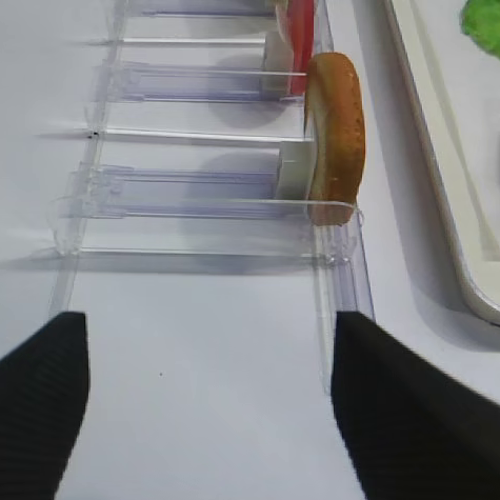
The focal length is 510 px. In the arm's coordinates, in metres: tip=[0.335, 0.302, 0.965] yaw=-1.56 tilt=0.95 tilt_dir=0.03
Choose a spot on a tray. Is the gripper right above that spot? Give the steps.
Tray: pixel (499, 273)
Spot straight below the gripper: (216, 462)
Gap right in the picture ≈ 0.166 m
Gap up in the picture ≈ 0.100 m
Picture right, in the arm's axes = (cos(yaw), sin(yaw)) = (cos(-1.56), sin(-1.56)) = (0.011, -1.000)
Picture up, in the arm's axes = (-sin(yaw), cos(yaw)) = (1.000, 0.011)
Move = gap right * picture right + gap up * picture up = 0.166 * (0.011, -1.000) + 0.100 * (1.000, 0.011) = (0.102, -0.165) m
Target = tip + move = (0.335, 0.302) + (0.102, -0.165) = (0.437, 0.137) m
Distance to move = sqrt(0.102^2 + (-0.165)^2) = 0.194 m
Lined up (within 0.02 m)? 0.194 >= 0.02, so no
